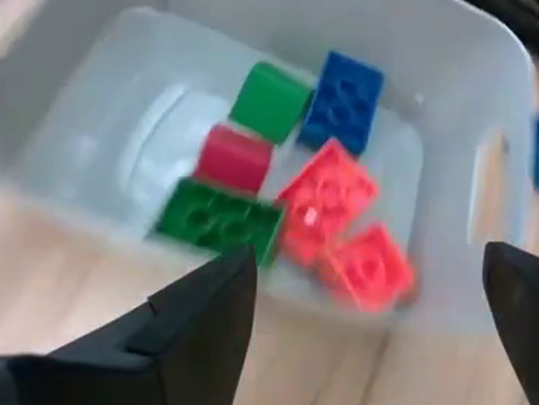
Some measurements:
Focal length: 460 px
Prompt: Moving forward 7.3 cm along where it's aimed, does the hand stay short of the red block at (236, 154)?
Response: Yes.

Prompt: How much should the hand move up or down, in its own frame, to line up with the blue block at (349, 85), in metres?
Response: 0.025 m up.

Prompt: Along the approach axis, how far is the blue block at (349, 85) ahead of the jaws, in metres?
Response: 0.136 m.

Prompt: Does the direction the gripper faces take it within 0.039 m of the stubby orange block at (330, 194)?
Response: Yes.

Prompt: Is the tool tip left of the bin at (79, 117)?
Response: No.

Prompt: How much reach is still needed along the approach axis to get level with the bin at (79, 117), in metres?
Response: 0.102 m.

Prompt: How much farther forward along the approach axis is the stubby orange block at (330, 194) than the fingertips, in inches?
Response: 3.7 in.

